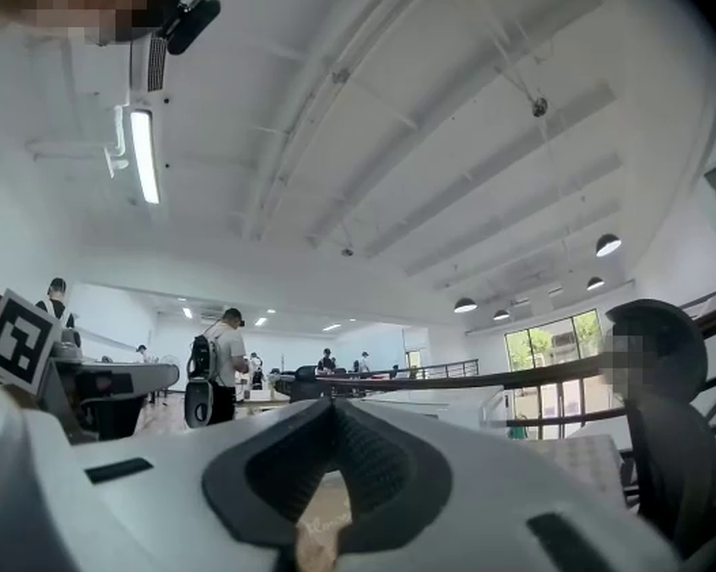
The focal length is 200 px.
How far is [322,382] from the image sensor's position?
1.875 m

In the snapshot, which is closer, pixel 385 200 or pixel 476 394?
pixel 476 394

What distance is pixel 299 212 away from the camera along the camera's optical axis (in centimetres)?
334.9

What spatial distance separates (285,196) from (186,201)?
1594 millimetres

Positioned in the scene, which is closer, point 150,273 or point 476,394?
point 476,394

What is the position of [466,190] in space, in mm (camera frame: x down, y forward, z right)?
(-1584, 3122, 1836)

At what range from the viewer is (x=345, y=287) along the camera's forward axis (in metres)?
4.482

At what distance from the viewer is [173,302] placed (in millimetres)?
4627

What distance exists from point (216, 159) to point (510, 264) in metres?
6.681

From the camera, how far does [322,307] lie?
3.998 m

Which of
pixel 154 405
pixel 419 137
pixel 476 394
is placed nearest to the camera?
pixel 476 394

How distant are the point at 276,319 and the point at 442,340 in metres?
4.899

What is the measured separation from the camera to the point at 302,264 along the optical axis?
4.033 m

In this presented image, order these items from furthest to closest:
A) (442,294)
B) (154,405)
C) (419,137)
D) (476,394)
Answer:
(442,294) > (154,405) > (419,137) > (476,394)

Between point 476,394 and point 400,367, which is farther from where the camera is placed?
point 400,367

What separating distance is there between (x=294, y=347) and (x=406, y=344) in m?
3.304

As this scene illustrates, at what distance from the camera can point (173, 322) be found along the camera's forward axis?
4758mm

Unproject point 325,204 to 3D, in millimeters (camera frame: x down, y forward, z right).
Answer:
(-1375, 3281, -526)

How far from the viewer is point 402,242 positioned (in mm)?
4551

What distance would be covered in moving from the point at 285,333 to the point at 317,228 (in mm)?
3381

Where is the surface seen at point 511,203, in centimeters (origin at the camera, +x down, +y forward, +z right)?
(-160.6, 341.7, 299.6)

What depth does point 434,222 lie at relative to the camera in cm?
396.4

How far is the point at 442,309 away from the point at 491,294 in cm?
172.3
